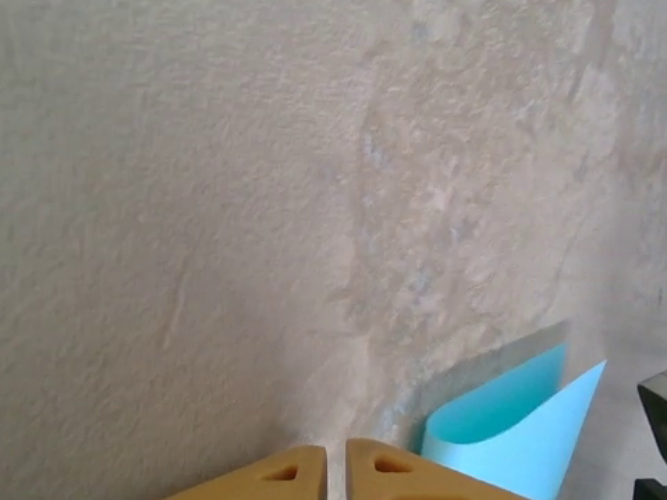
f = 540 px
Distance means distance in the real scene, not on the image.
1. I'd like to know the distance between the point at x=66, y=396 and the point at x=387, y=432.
7.2cm
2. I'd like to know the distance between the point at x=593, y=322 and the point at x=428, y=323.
12.1cm
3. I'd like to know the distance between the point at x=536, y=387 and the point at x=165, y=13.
15.8cm
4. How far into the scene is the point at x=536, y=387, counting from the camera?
17.6cm
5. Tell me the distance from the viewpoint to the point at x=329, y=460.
10.4cm
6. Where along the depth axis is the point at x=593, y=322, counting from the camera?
21.1cm
